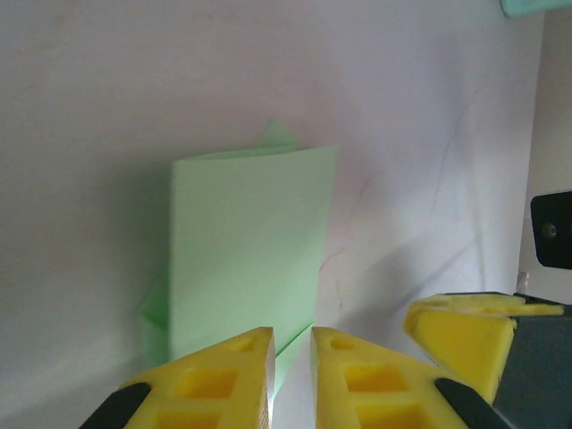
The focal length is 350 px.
Q1. What's the distance to pixel (113, 322) from the camera position?
A1. 11.9 centimetres

Q2. Give me the range from the camera to pixel (144, 263).
A2. 12.4 centimetres

Q3. Between pixel (75, 150) and pixel (241, 242), which is further from where the shot was taken?
A3. pixel (241, 242)

Q4. Looking at this photo, what's the depth of pixel (465, 303)?
A4. 17.1 centimetres

Q5. Would you say pixel (85, 24) lies more than 20 centimetres from where the camera is? Write 1 for yes and 0 for no.
A5. 0

Q6. From this vantage point, how far off is pixel (382, 37)?
A6. 20.5 centimetres

Q7. Estimate how far pixel (75, 150) lies from pixel (241, 242) in the physical scene.
A7. 7.1 centimetres

